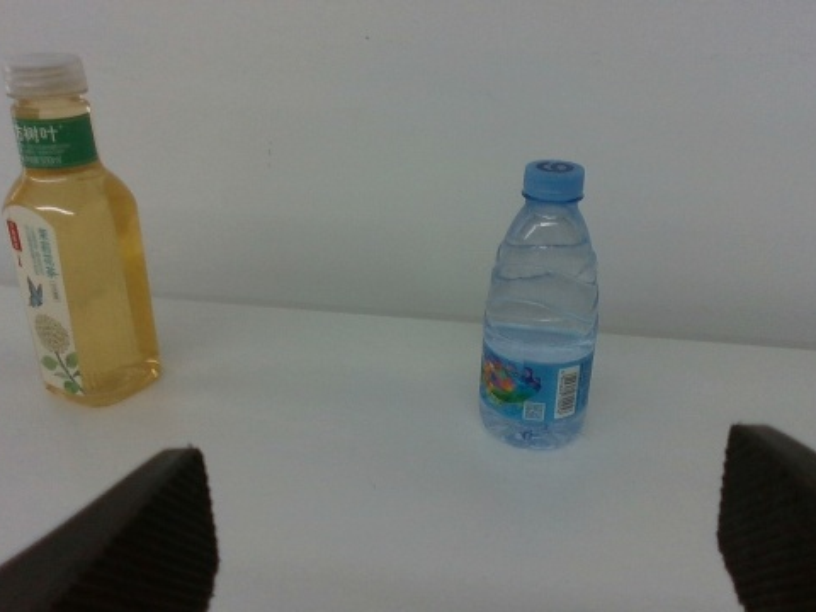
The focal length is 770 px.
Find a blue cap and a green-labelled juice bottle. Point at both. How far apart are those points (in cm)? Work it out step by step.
Blue cap: pixel (551, 177), depth ≈ 42.5 cm
Green-labelled juice bottle: pixel (68, 211), depth ≈ 43.8 cm
Difference in the image plane ≈ 27.3 cm
Depth difference = 43.8 − 42.5 = 1.3 cm
Straight-line distance = √(difference in the image plane² + depth difference²) = √(27.3² + 1.3²) = 27.3 cm
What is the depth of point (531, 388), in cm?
44.8
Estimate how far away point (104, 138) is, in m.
0.644
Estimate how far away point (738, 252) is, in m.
0.636
